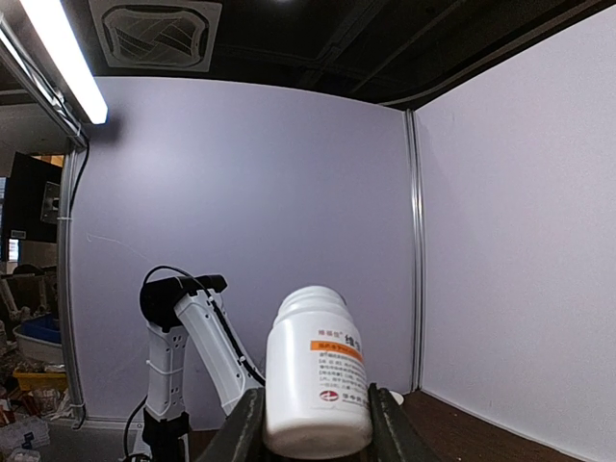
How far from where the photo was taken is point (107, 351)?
664mm

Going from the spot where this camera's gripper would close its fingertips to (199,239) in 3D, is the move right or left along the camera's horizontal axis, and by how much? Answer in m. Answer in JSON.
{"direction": "left", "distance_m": 0.283}

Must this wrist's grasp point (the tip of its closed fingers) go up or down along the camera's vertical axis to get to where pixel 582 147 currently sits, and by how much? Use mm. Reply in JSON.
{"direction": "up", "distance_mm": 223}

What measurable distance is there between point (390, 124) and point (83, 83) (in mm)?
891

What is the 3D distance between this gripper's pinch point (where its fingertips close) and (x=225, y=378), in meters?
0.355

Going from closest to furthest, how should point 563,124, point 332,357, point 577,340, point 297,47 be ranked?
1. point 332,357
2. point 577,340
3. point 563,124
4. point 297,47

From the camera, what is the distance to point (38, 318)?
32.23 inches

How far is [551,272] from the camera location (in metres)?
0.583

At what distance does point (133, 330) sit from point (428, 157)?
99.6cm

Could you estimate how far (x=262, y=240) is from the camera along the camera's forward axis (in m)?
0.842

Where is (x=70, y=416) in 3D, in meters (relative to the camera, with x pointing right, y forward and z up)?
(-0.629, 0.587, -0.487)

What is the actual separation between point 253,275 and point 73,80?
2.025ft

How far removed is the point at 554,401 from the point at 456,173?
66.7 centimetres

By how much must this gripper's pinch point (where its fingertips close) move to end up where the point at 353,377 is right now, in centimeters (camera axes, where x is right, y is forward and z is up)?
(1.0, -0.3, 1.1)

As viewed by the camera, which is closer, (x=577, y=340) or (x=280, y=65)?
(x=577, y=340)

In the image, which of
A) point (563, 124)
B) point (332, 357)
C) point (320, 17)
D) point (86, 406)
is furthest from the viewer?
point (320, 17)

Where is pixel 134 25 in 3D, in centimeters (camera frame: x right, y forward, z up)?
(-126.3, 176.1, 143.6)

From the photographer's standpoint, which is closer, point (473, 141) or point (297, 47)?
point (473, 141)

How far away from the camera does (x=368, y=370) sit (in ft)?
3.057

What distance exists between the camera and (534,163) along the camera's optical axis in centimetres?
62.9

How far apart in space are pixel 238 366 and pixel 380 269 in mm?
654

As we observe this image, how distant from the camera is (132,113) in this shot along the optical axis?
732 mm

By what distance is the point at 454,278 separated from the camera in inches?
34.74

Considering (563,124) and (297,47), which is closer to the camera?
(563,124)

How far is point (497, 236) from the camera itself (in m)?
0.741

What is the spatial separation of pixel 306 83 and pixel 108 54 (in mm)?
2050

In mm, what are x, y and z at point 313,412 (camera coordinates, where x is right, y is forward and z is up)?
(0, 74, -47)
